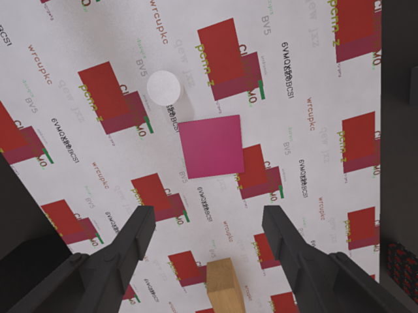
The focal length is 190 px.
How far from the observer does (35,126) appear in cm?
28.2

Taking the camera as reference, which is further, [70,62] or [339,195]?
[339,195]

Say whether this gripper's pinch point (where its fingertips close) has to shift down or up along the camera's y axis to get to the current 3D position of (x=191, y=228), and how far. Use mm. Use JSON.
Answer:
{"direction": "down", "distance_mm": 94}

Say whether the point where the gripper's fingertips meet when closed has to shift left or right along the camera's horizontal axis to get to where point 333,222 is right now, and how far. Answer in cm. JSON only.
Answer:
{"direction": "right", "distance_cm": 23.0}

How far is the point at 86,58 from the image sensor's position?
0.252 metres

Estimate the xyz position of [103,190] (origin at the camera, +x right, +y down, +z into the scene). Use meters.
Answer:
(-0.181, 0.059, 0.319)

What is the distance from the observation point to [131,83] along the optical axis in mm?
262

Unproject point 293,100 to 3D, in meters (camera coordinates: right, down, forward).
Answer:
(0.122, -0.081, 0.271)

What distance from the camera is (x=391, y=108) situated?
109.1 centimetres

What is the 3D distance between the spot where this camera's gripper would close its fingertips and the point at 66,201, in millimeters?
322

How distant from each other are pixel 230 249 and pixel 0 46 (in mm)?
473

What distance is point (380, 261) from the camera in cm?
149.1

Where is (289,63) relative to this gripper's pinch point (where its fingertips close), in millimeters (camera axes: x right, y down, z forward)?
(111, -167, 130)

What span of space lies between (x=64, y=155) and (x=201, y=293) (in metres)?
0.386

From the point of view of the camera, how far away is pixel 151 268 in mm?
380

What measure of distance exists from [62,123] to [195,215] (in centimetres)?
25.8

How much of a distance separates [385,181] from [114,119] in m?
1.657

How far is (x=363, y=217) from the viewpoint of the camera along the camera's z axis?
341 mm

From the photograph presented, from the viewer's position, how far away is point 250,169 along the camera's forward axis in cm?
30.7

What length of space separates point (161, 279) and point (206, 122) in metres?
0.343

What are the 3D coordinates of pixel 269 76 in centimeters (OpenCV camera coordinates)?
(8.5, -11.2, 26.0)

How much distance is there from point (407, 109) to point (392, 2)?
0.575m

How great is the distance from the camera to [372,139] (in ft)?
0.957

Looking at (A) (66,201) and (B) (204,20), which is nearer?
(B) (204,20)
